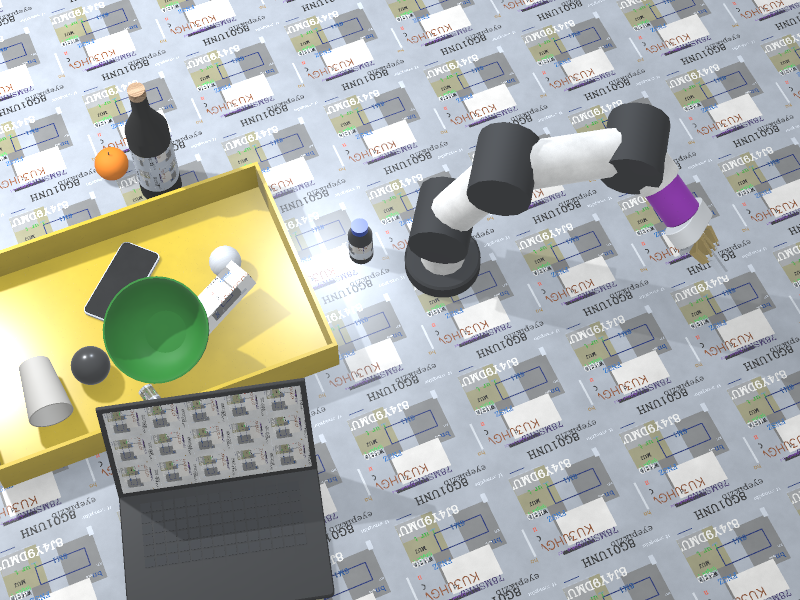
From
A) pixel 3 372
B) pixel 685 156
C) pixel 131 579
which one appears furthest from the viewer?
pixel 685 156

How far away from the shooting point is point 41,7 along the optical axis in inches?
124.99

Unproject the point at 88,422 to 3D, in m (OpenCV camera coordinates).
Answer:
(-0.530, 0.208, 2.749)

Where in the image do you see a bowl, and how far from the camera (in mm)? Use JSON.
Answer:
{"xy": [155, 330], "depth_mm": 2760}

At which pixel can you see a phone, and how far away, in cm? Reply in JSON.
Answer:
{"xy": [119, 275], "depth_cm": 287.4}

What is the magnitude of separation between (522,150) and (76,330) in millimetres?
863

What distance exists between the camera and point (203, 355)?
2.81 meters

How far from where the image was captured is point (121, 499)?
2673 mm

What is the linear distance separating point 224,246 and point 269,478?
435 millimetres

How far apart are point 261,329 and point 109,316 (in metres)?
0.27

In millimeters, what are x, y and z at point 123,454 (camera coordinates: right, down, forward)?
(-446, 249, 2611)

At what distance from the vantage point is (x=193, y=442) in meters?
2.62

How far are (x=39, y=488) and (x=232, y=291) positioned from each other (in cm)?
46.2

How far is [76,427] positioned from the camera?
274.5 cm

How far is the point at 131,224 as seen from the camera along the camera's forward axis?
2909 millimetres

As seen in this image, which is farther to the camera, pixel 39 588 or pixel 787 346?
pixel 787 346

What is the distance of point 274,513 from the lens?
104.60 inches

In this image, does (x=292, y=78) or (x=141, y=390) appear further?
(x=292, y=78)

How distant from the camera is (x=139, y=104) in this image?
272.5cm
